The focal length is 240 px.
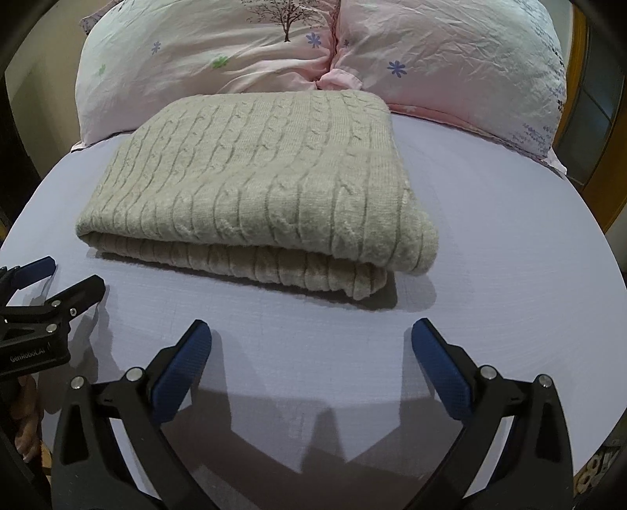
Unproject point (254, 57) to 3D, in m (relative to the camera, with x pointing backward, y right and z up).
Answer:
(-0.220, -0.071, 0.250)

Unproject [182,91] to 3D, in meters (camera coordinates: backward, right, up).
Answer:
(-0.236, -0.173, 0.226)

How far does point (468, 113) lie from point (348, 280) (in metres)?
0.319

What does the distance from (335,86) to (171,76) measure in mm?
222

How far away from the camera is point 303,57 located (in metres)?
0.236

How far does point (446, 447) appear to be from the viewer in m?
0.084

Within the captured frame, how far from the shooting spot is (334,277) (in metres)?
0.118

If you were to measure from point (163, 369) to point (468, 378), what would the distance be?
0.102 m

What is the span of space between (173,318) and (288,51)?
31.5 cm

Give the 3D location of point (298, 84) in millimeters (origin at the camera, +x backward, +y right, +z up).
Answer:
(-261, -17, 230)

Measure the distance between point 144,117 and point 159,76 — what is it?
0.255ft

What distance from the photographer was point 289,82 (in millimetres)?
256

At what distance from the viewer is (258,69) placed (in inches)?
9.19

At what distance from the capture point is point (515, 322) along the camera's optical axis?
0.120 m

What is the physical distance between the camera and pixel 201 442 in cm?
8.7

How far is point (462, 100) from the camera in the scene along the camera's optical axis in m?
0.228

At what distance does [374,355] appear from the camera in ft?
0.372
